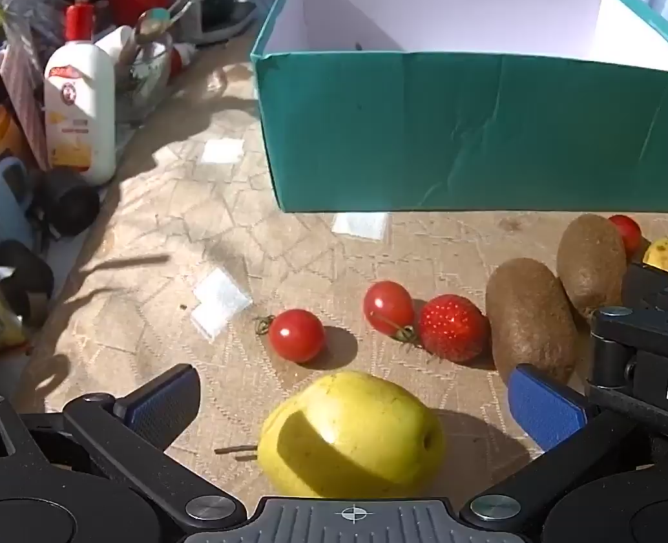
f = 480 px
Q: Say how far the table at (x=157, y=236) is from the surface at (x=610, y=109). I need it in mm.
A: 292 millimetres
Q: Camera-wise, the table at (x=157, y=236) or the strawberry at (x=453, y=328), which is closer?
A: the strawberry
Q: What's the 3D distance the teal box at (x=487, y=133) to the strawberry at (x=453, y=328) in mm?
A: 118 millimetres
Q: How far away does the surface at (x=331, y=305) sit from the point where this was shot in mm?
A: 264 millimetres
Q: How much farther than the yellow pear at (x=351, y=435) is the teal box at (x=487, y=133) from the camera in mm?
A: 114 millimetres
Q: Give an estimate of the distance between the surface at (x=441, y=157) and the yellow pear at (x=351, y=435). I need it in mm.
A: 183 millimetres
